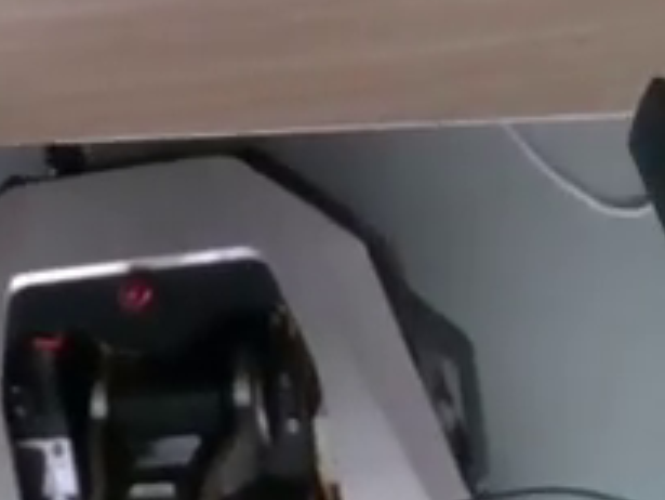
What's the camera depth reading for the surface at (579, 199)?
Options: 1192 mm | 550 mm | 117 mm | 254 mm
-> 1192 mm
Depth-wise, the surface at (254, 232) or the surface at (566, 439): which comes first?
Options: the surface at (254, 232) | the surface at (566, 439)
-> the surface at (254, 232)
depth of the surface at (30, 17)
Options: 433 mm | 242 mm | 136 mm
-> 433 mm
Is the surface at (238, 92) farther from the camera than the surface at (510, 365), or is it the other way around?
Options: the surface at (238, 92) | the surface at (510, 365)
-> the surface at (510, 365)
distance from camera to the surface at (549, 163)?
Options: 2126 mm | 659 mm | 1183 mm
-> 1183 mm
